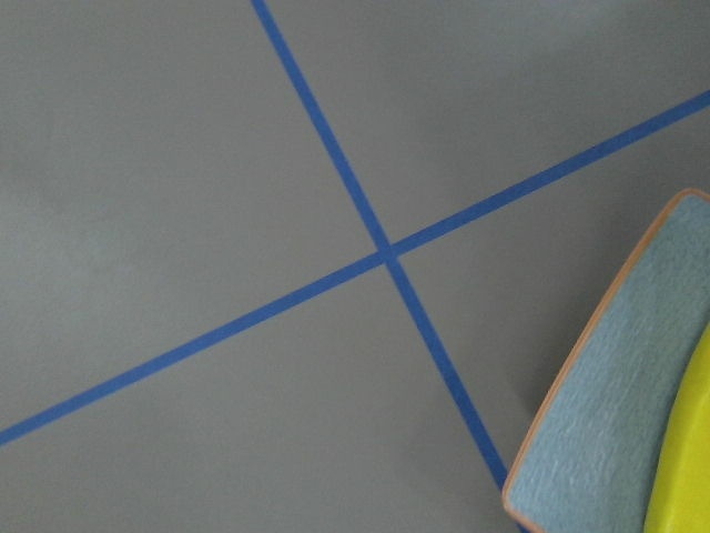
<question>What's the distance from my viewpoint to the point at (9,161)?</question>
<answer>Around 41.6 cm.</answer>
<question>Is the gap between the camera and the point at (70,224) smaller than 80 cm? Write 1 for yes and 0 for no.</question>
<answer>1</answer>
<question>Please report the distance between the lens and the point at (16,242).</question>
<answer>Around 40.3 cm.</answer>
<question>How far off is the point at (257,419) from the point at (209,113)?</question>
<answer>Around 23.3 cm.</answer>
<question>What distance separates the point at (530,48) from the camera?</question>
<answer>Around 37.6 cm.</answer>
